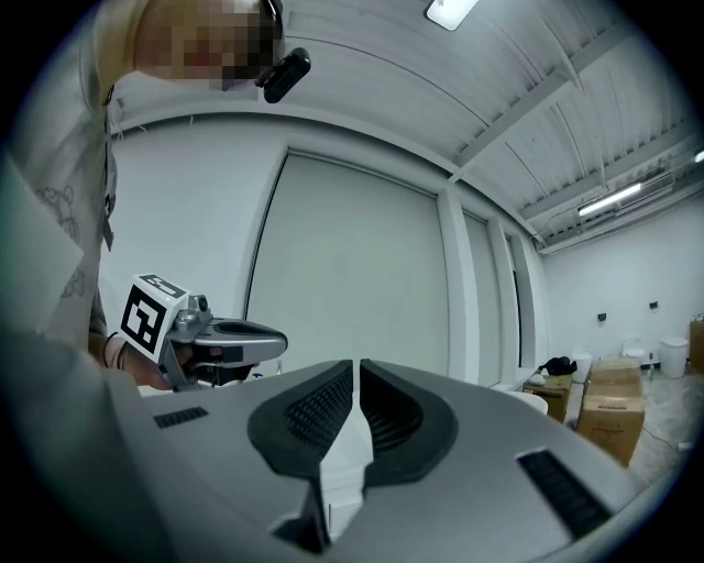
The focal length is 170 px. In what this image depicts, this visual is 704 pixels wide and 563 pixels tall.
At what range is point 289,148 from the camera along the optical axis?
3.781 feet

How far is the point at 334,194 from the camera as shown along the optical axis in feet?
3.976

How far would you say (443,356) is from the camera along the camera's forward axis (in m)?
1.280

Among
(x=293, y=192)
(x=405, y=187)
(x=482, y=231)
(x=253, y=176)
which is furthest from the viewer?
(x=482, y=231)

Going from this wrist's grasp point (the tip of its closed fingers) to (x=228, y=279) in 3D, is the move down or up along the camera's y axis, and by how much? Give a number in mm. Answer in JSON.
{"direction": "up", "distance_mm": 52}

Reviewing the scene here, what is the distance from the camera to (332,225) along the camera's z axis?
1.145 meters

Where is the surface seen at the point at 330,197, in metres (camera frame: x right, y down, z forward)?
(-0.185, -0.632, 1.191)

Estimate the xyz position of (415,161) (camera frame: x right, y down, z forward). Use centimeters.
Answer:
(60.0, -117.8, 139.1)

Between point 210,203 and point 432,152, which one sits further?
point 432,152

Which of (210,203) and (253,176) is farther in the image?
(253,176)

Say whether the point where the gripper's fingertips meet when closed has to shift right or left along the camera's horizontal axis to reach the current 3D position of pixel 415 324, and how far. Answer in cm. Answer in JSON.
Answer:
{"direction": "right", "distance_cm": 47.7}

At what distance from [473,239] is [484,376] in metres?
1.624

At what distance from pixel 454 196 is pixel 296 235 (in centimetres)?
164.4

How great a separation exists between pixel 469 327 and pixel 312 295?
1.276 metres

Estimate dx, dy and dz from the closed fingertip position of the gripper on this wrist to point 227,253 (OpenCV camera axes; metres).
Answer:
(-0.659, -0.190, 0.633)

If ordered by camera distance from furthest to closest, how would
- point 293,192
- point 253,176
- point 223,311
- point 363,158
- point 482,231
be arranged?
point 482,231, point 363,158, point 293,192, point 253,176, point 223,311

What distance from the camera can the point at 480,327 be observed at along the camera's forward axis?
1512 millimetres

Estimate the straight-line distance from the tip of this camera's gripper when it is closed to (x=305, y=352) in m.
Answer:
0.937

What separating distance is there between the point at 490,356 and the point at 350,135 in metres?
2.729

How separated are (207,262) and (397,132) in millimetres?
1862

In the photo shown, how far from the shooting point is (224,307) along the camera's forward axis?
0.688 meters

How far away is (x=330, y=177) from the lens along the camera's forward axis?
1.234 meters

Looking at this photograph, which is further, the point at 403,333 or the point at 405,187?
the point at 405,187

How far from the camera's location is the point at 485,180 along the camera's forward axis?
1590 millimetres

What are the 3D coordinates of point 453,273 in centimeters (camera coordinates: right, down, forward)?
(89.4, -5.8, 137.2)

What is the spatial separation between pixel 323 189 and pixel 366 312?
981 millimetres

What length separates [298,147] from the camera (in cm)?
115.3
